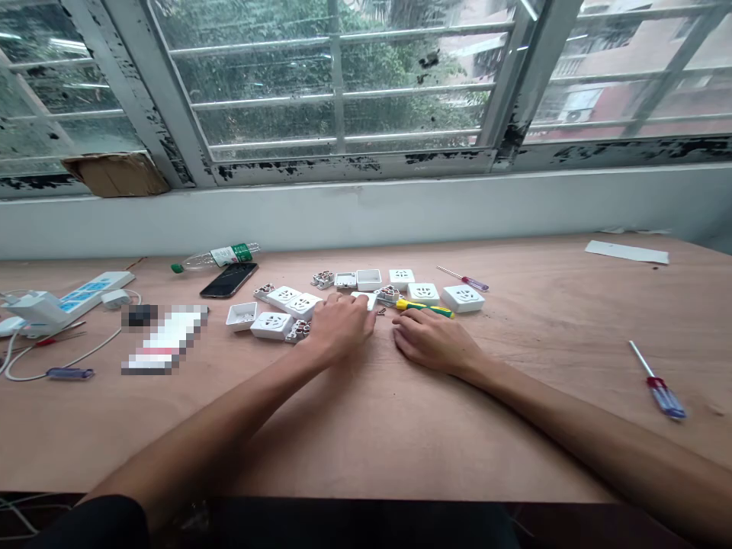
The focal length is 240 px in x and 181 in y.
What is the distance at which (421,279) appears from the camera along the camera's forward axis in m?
0.537

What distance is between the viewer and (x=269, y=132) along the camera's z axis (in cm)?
54.5

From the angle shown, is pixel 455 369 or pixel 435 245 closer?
pixel 455 369

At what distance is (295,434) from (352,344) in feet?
0.470

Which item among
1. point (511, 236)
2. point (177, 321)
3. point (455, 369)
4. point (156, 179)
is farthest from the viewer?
point (511, 236)

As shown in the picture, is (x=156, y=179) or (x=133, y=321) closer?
(x=133, y=321)

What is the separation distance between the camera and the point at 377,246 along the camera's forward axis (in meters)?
0.699

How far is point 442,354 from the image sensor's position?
318 millimetres

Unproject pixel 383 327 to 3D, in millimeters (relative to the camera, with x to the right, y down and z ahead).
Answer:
(28, 119, 411)

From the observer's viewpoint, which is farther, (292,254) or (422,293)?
(292,254)

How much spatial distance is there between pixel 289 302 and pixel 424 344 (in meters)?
0.246

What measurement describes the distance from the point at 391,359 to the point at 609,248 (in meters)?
0.677

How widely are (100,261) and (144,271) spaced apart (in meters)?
0.211

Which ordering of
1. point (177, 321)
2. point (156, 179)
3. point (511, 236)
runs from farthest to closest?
point (511, 236) → point (156, 179) → point (177, 321)

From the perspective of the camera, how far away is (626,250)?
658mm

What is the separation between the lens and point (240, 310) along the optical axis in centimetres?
42.7

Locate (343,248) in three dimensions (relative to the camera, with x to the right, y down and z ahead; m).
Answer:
(-0.068, -0.099, 0.689)

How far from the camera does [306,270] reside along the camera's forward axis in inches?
22.60

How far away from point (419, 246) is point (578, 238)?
0.417 metres

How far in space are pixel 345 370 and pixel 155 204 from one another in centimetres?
72.0

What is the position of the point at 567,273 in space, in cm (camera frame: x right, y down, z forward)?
(41.7, -0.4, 56.2)

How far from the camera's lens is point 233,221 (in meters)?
0.621

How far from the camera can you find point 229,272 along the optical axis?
0.605 meters
